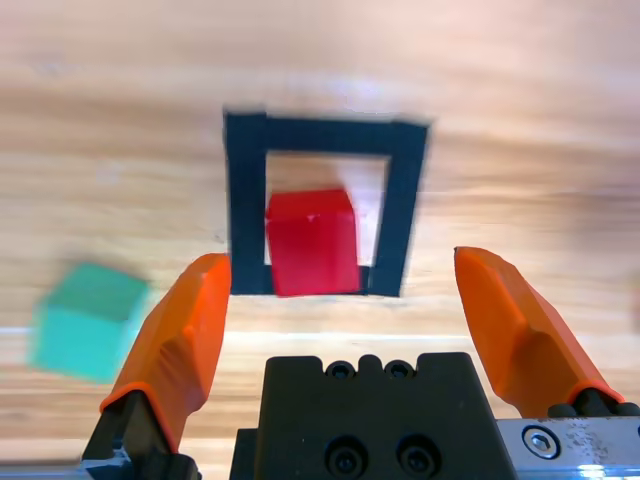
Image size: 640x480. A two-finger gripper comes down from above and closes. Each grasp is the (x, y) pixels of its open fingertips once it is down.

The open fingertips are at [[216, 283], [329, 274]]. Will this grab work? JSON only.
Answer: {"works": false, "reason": "finger_hits_object"}

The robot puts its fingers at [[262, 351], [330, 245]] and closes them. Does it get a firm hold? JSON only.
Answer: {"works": false, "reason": "finger_hits_object"}

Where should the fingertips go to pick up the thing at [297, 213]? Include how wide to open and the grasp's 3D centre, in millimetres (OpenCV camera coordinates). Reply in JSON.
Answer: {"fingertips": [[251, 238], [369, 227]], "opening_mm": 62, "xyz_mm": [-4, -5, 208]}

